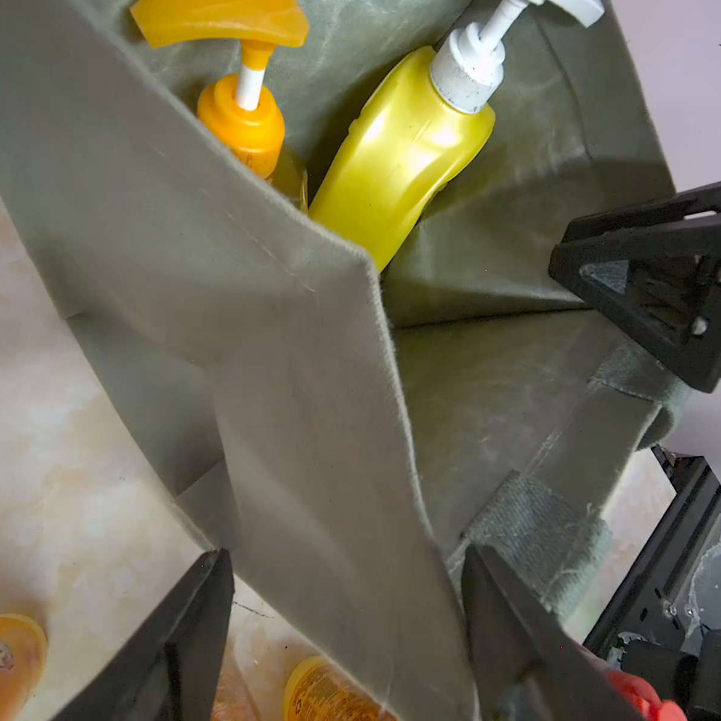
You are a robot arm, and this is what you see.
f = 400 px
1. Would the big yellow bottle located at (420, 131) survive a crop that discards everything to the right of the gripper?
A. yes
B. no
B. no
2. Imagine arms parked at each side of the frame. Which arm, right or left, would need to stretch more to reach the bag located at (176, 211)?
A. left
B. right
B. right
